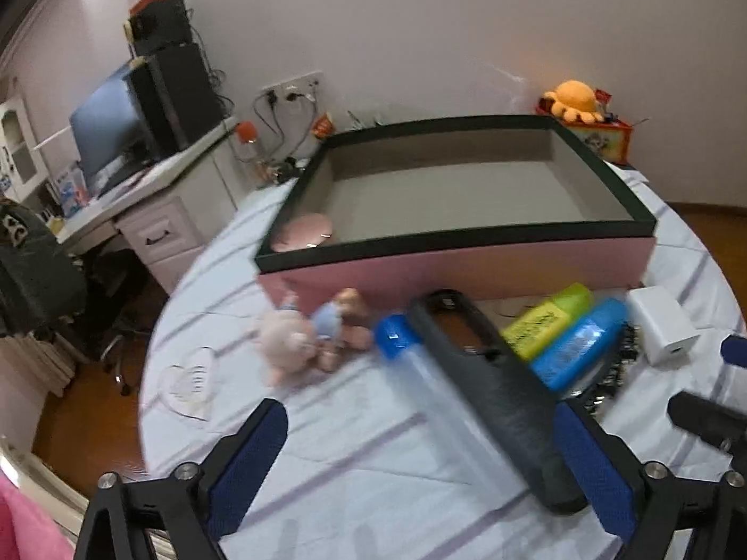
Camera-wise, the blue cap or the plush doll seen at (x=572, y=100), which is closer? the blue cap
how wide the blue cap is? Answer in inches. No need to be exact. 1 in
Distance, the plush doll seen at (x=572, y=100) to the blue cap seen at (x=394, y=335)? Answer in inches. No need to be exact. 43 in
